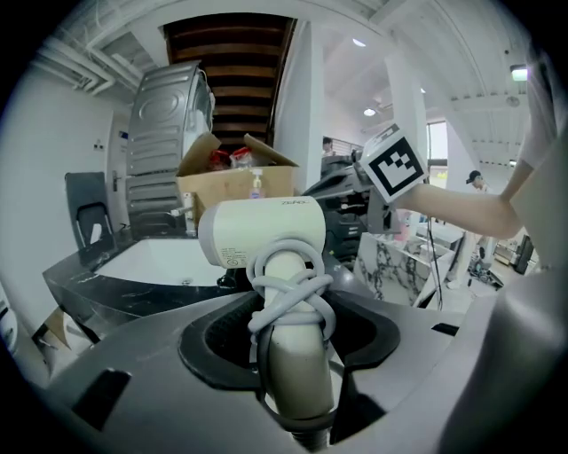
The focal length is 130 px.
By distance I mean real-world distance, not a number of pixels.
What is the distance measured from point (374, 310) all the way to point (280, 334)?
0.063m

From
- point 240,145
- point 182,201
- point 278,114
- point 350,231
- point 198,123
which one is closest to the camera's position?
point 182,201

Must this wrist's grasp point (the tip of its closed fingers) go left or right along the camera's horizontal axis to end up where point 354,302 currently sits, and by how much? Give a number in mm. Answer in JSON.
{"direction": "right", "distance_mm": 38}

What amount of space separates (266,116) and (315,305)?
218.6 cm

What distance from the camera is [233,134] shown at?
5.902 feet

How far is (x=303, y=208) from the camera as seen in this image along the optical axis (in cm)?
12.6

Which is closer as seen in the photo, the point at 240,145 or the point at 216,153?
the point at 216,153

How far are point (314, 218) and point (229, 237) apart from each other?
8.1 cm

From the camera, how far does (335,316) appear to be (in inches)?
3.33

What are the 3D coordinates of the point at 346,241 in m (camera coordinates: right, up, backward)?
(0.525, -0.143, -1.138)

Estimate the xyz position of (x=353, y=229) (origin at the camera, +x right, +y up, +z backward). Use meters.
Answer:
(0.583, -0.031, -1.118)

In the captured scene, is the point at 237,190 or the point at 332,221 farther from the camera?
the point at 332,221

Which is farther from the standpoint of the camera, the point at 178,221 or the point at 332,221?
the point at 332,221

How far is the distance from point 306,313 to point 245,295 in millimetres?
47

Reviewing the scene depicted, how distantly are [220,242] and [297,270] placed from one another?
7.5cm

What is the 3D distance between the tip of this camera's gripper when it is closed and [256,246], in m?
0.051

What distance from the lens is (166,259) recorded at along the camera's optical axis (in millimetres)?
429

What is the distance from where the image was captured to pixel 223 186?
0.518 metres

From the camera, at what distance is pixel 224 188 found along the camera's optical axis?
52.3 centimetres

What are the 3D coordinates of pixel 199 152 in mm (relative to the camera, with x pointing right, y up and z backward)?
(-438, 367, -546)

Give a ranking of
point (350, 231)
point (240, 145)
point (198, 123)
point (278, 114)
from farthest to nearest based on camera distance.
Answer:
point (240, 145), point (278, 114), point (350, 231), point (198, 123)

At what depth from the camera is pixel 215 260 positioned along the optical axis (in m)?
0.124

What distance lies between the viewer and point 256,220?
11.9cm

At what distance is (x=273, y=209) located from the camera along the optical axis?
4.88 inches

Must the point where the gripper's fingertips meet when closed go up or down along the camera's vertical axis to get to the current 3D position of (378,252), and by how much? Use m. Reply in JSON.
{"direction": "down", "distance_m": 0.094}

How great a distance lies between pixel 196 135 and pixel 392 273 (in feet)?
4.838

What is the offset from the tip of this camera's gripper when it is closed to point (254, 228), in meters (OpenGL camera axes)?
(-0.038, 0.051, -0.008)
